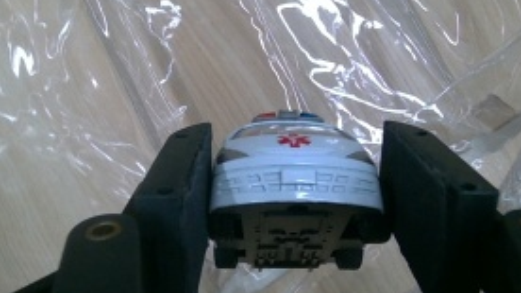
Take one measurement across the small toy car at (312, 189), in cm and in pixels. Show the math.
Physical size: about 3.7 cm
Edge pixels: (212, 189), (378, 189)
Apparent size = 378 - 212 = 166 px
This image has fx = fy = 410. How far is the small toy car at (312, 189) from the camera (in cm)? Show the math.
Distance = focal length * physical size / apparent size = 410 * 3.7 / 166 = 9.1 cm
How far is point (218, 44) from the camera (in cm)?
26.4
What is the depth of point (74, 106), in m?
0.25
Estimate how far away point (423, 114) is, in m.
0.27
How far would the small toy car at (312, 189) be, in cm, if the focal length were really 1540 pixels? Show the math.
Distance = focal length * physical size / apparent size = 1540 * 3.7 / 166 = 34.3 cm
